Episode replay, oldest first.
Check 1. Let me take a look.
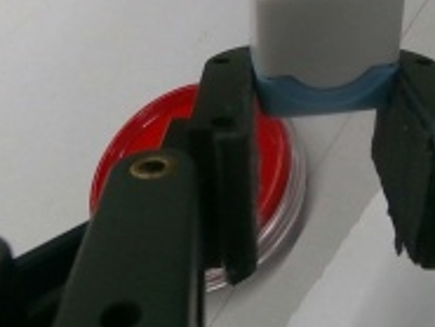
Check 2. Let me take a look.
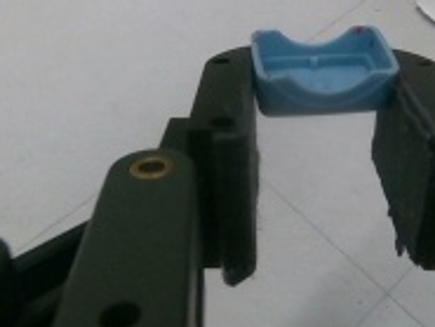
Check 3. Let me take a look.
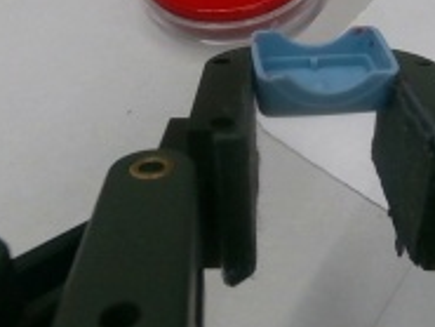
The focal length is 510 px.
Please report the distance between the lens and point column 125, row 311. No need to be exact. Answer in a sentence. The camera is 5 centimetres from point column 125, row 311.
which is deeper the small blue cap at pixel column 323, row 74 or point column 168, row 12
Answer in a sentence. Point column 168, row 12 is farther.
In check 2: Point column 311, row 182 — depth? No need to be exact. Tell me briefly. About 17 centimetres from the camera.
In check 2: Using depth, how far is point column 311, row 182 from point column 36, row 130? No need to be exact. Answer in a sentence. I'd say 11 centimetres.
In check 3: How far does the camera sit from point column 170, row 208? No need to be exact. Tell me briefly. About 7 centimetres from the camera.
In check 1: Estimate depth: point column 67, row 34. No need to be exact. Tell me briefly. 28 centimetres.
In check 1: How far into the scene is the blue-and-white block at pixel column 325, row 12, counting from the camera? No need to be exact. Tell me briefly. Looks like 10 centimetres.
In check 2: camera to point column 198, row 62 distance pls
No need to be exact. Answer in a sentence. It's 21 centimetres away.
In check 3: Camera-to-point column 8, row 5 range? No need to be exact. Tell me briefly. 24 centimetres.
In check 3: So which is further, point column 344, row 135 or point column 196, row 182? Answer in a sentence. Point column 344, row 135 is further.
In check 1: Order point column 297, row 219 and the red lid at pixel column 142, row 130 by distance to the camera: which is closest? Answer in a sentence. Point column 297, row 219 is the nearer one.
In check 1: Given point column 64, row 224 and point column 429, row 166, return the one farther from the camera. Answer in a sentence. The farther one is point column 64, row 224.
